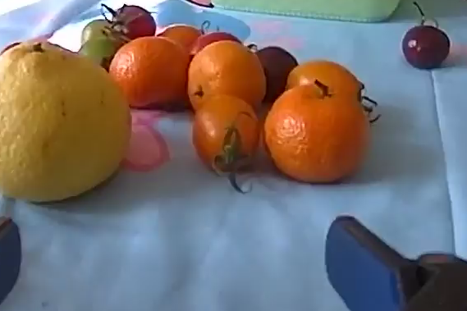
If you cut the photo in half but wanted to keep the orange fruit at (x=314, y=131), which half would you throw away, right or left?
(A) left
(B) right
A
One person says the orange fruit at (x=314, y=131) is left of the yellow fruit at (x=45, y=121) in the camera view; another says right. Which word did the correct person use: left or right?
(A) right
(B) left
A
